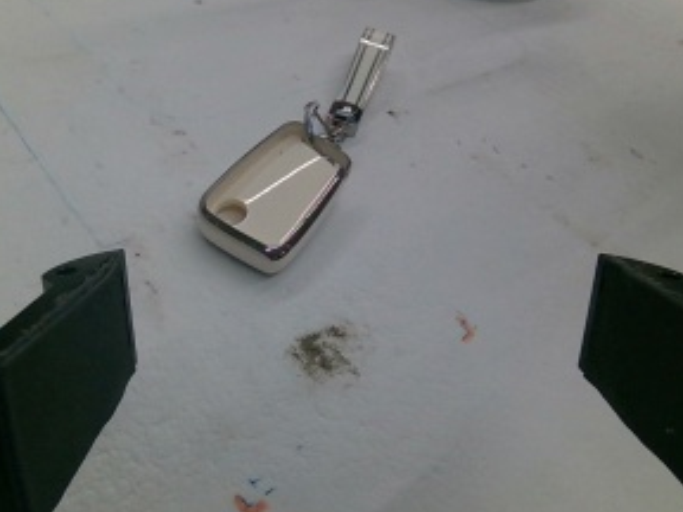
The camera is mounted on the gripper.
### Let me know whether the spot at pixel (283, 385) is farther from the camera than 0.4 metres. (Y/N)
N

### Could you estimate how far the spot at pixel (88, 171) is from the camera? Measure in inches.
Depth: 8 inches.

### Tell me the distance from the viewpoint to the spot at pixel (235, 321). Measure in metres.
It's about 0.17 metres away.

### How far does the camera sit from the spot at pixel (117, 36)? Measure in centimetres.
Maybe 28 centimetres.

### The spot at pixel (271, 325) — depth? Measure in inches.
About 7 inches from the camera.

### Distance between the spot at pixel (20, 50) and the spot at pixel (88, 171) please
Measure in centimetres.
They're about 10 centimetres apart.

